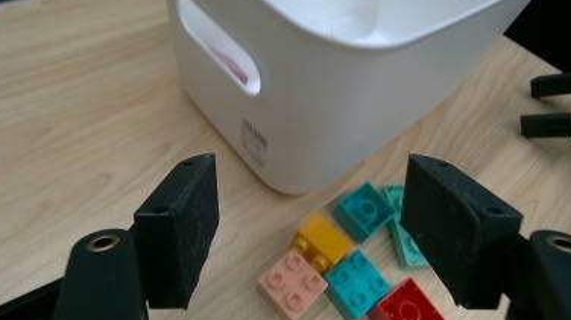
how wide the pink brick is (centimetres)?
3.2
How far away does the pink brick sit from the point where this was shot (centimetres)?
20.0
